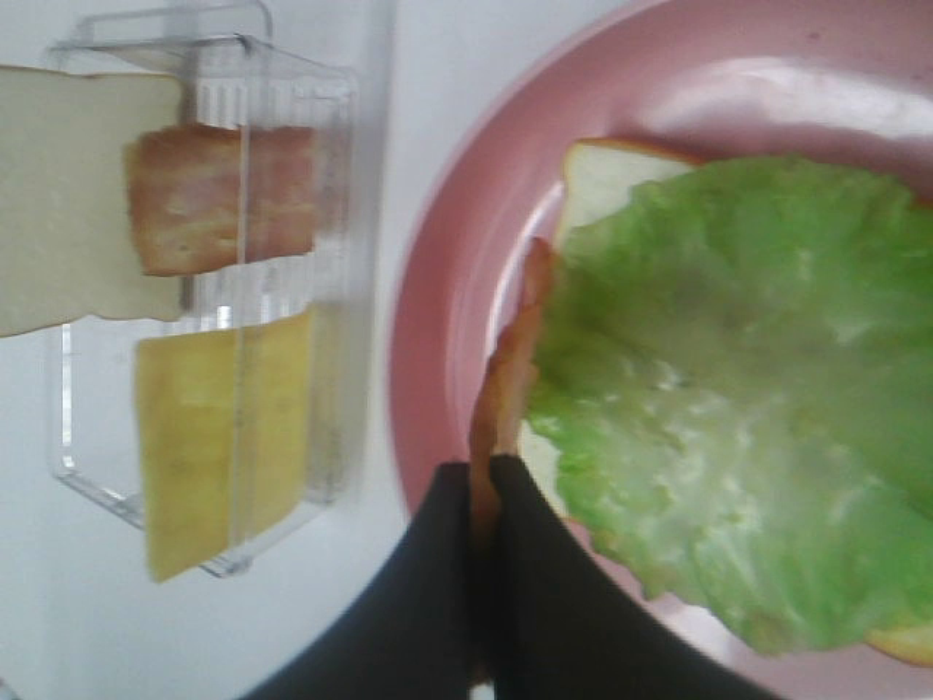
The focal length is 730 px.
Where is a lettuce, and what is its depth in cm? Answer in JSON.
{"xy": [729, 439], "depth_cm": 16.9}
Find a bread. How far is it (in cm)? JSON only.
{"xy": [613, 175], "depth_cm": 18.1}
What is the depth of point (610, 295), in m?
0.18
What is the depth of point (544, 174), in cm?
21.4
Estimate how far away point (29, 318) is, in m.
0.28
